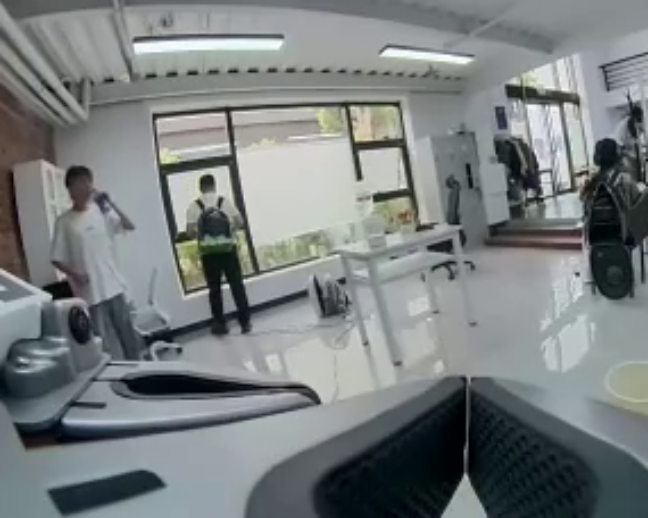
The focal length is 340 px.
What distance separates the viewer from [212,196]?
3.97m

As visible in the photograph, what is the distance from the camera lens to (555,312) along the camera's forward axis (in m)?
2.15

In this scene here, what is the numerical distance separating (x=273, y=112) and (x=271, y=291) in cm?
239.9

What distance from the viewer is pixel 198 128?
4460 mm

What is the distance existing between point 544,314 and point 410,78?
424.1cm

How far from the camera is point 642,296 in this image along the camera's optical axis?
5.910ft

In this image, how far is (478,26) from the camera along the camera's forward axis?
2951 millimetres

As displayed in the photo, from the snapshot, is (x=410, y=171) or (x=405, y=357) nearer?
(x=405, y=357)

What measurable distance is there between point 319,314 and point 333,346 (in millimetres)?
782

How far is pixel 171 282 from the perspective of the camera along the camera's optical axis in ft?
14.42

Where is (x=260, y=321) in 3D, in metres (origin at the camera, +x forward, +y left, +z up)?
(4.192, 0.738, -0.710)

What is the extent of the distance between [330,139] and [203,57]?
6.842 feet

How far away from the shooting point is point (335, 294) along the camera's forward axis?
365.5 cm

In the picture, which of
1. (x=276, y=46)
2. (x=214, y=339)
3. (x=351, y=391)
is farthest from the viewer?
(x=214, y=339)

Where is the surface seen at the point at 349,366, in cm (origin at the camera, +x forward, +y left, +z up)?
(248.5, -14.9, -76.7)

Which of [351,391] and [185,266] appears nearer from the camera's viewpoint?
[351,391]

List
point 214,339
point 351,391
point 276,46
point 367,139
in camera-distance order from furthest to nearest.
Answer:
point 367,139 > point 214,339 > point 276,46 > point 351,391

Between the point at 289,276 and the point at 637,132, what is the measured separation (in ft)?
16.74

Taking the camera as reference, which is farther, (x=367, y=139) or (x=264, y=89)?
(x=367, y=139)

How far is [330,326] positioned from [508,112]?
178.52 inches

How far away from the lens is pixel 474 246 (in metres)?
5.06

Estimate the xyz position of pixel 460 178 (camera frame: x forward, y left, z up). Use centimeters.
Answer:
(487.9, -203.2, 124.7)

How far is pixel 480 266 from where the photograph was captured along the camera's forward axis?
398.0cm
